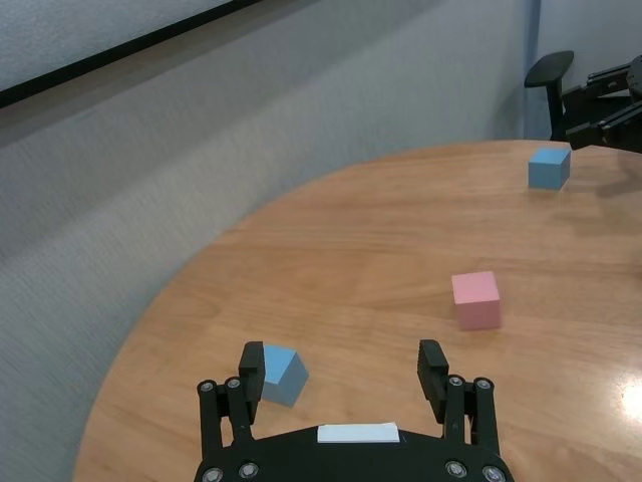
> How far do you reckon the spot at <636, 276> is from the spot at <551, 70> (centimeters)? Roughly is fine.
Best guess: 98 cm.
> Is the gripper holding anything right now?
No, its jaws are open and there is nothing gripped between them.
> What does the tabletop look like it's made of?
Wood, or a wood-look surface
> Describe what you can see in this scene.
A curved, wood-coloured table stands beside a pale grey wall, with two blue blocks and one pink block spread across it. A black two-fingered gripper reaches in from the bottom edge, and more black equipment is partly visible at the upper right.
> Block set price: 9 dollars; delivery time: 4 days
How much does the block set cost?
9 dollars
